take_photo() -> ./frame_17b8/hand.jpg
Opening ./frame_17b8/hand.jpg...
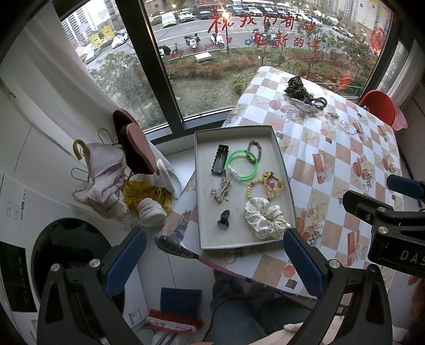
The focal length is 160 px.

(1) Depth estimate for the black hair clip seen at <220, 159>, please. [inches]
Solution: around 16.3 inches
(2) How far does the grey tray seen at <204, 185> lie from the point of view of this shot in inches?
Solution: around 15.6 inches
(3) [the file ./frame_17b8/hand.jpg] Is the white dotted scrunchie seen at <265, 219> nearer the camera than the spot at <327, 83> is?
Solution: yes
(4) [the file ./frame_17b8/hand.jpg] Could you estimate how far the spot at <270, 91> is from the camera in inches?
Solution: around 20.3 inches
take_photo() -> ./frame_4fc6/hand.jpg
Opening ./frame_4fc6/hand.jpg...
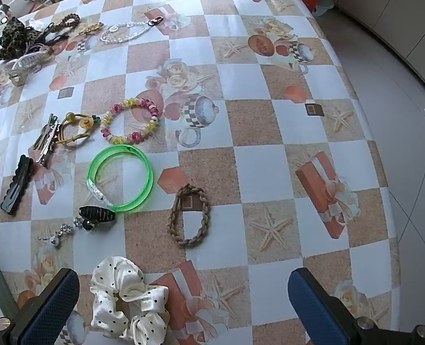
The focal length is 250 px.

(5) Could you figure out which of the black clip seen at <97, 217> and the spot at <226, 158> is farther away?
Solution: the spot at <226, 158>
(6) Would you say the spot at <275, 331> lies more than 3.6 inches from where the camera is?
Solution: yes
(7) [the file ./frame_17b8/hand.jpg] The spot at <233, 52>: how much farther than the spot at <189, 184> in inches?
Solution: around 7.4 inches
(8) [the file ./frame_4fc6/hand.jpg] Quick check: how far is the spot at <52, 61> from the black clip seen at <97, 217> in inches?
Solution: around 12.0 inches
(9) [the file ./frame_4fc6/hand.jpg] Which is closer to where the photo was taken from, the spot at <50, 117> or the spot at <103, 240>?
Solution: the spot at <103, 240>
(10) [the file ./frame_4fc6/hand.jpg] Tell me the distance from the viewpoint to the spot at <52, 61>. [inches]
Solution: around 13.1 inches
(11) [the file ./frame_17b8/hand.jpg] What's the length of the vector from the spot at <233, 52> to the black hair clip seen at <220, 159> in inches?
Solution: around 23.7 inches
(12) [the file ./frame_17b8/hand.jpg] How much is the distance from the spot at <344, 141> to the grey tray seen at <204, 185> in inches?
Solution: around 19.2 inches
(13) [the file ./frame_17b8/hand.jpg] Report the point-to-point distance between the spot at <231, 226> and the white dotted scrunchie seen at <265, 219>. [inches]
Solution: around 3.2 inches
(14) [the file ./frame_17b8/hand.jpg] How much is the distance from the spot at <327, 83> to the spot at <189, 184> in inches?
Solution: around 45.4 inches
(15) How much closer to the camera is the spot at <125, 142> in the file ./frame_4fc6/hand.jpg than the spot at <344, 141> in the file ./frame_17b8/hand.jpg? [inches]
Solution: 5.4 inches
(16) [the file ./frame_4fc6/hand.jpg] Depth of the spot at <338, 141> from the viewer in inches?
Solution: around 11.7 inches
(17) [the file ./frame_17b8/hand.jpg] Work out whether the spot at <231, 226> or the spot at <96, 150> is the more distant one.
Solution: the spot at <96, 150>
